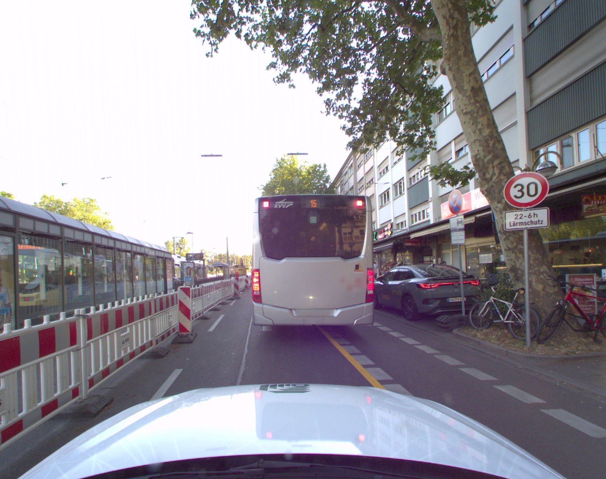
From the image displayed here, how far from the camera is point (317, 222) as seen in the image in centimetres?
636

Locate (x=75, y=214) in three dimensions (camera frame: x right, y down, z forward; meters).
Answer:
(-42.65, -4.70, 54.78)

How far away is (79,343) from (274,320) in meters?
3.54

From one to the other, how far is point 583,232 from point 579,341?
15.0 metres

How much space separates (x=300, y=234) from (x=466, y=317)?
4.51 meters

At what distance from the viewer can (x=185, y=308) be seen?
661cm

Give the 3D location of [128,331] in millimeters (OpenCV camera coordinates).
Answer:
(-2653, 1375, 4327)

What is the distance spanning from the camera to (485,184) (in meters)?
6.23

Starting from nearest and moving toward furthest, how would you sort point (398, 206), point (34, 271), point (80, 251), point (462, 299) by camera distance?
point (34, 271) → point (462, 299) → point (80, 251) → point (398, 206)

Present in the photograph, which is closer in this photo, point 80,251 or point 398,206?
point 80,251

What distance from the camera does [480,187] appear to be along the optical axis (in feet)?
21.4

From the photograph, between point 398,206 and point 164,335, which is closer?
point 164,335

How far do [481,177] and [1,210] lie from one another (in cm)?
891

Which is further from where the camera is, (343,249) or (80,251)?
(80,251)

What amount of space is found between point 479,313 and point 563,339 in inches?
58.2

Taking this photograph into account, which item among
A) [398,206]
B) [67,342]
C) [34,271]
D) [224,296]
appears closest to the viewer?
[34,271]

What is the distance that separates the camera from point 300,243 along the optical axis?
6256 millimetres

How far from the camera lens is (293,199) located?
251 inches

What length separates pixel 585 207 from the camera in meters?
8.99

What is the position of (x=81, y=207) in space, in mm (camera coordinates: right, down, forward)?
(-42473, -5955, 56147)

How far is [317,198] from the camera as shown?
251 inches

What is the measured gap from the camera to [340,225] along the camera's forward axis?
6340 mm

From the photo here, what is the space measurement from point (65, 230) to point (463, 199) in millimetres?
9237
